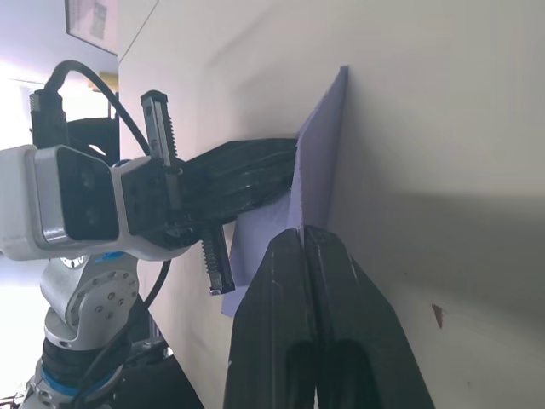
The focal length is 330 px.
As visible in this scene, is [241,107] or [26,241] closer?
[26,241]

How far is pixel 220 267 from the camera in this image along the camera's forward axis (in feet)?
0.58

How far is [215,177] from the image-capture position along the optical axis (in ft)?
0.56

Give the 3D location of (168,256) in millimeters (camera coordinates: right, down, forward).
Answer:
(-59, 31, 190)

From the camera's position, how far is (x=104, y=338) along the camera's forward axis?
26.5 centimetres

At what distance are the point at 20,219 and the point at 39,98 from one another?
0.199 feet

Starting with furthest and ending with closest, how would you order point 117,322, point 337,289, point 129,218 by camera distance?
point 117,322
point 129,218
point 337,289

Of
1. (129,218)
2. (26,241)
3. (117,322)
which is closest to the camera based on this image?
(26,241)

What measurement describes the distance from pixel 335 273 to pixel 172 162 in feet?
0.43

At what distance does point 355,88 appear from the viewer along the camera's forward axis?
0.13 metres

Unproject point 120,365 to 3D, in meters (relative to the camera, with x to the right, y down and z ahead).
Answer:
(-0.132, 0.142, 0.288)

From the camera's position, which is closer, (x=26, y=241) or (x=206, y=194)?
(x=26, y=241)

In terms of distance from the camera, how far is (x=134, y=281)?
10.42 inches

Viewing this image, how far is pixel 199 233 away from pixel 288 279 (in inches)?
4.96

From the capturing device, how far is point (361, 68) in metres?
0.13

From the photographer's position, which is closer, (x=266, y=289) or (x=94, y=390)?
(x=266, y=289)

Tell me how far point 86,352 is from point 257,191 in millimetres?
213

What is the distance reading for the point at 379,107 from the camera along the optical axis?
124mm

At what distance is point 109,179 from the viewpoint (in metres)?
0.16

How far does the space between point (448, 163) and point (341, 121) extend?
0.05 meters

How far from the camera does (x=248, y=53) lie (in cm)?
20.6

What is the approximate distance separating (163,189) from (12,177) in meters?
0.07

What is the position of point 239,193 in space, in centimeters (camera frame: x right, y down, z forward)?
(-1.6, -0.4, 16.4)
